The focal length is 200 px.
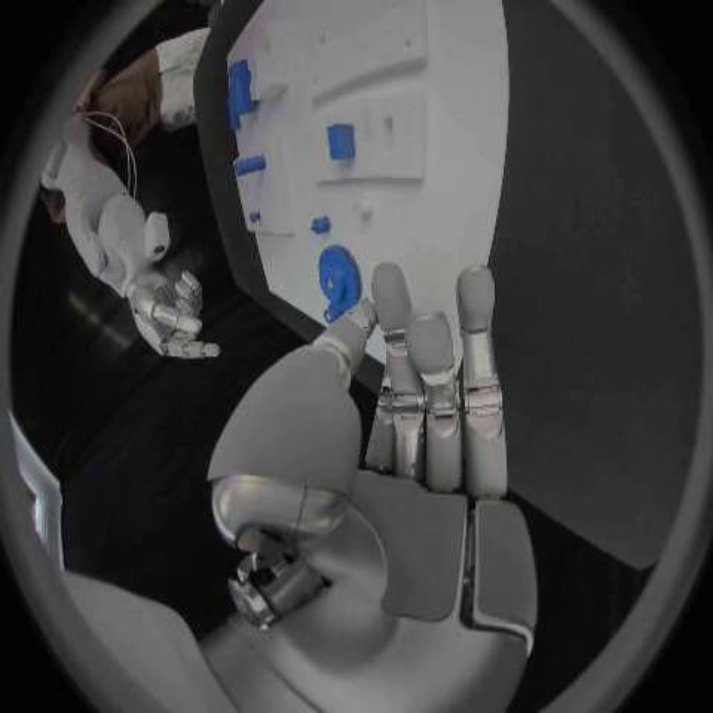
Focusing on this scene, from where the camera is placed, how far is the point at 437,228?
0.427 ft

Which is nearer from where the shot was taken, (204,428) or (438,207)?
(438,207)

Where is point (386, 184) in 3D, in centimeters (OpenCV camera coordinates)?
(2.1, -10.8, 13.5)

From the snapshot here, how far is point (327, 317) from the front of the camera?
0.245 m

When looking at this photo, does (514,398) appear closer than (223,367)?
Yes

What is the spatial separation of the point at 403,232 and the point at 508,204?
0.082m

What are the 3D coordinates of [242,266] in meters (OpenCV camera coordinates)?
(-0.319, -0.195, 0.471)

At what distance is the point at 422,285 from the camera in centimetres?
16.3

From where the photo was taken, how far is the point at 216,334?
1.113 meters

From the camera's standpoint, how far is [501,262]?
11.4 cm

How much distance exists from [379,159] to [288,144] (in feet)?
0.425

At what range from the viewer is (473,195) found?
103 mm

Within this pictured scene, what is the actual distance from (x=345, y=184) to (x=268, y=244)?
8.32 inches

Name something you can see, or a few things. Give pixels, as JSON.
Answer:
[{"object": "empty palm", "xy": [431, 403]}]

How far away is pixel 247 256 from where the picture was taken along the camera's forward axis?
0.418 metres

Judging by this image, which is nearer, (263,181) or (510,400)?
(510,400)

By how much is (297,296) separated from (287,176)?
0.517ft

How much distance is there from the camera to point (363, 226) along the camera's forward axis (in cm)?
17.0
